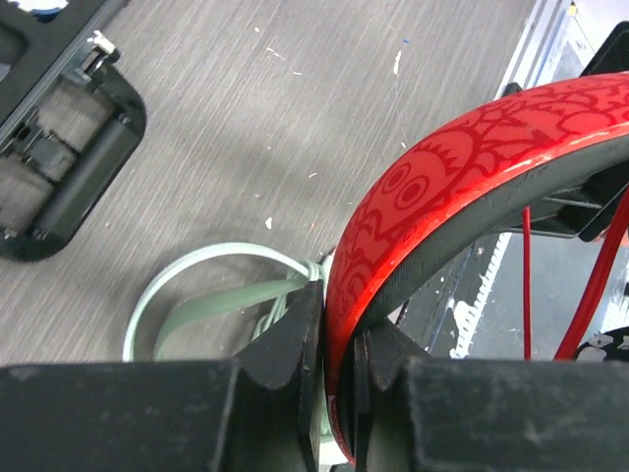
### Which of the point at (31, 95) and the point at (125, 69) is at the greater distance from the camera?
The point at (125, 69).

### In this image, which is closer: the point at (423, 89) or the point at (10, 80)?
The point at (10, 80).

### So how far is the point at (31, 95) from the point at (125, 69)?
8.8 centimeters.

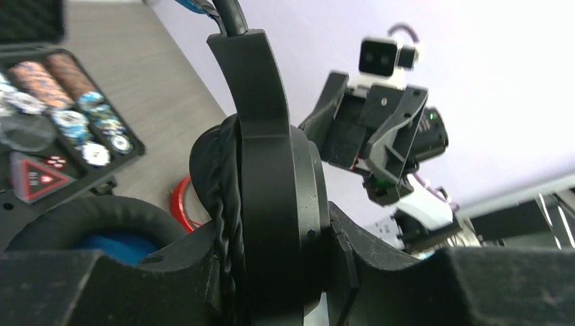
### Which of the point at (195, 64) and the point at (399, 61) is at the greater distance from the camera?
The point at (195, 64).

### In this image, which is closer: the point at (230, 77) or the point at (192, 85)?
The point at (230, 77).

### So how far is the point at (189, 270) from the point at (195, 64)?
90.9 centimeters.

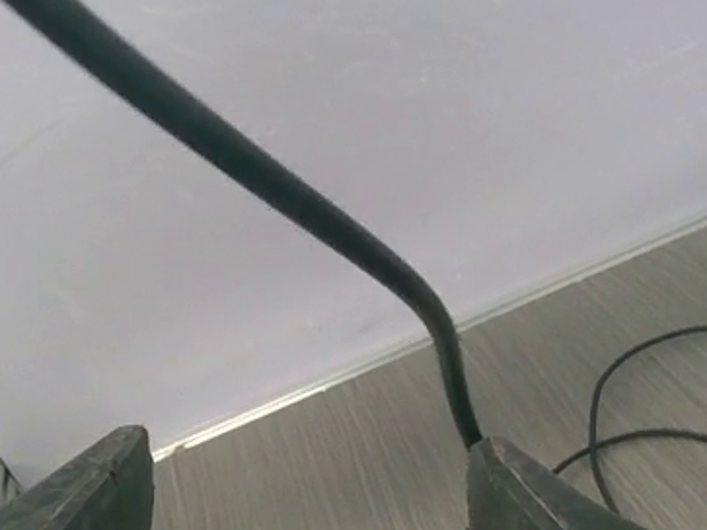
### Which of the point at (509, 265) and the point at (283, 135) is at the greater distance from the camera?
The point at (509, 265).

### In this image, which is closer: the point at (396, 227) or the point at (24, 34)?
The point at (24, 34).

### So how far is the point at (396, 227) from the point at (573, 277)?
14.1 centimeters.

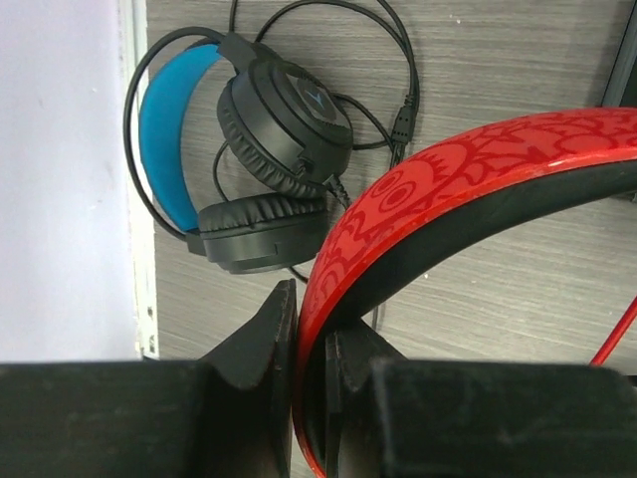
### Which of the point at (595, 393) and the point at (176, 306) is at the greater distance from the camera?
The point at (176, 306).

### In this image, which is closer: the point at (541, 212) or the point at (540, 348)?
The point at (541, 212).

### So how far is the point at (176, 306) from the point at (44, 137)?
21.7 centimeters.

